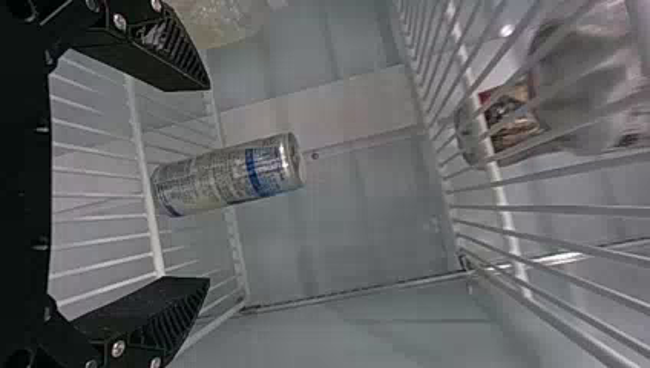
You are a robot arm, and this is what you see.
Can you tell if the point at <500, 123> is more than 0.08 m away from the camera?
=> Yes.
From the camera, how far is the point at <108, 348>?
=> 0.100 m.
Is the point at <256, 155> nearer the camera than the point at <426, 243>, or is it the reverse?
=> The point at <256, 155>.
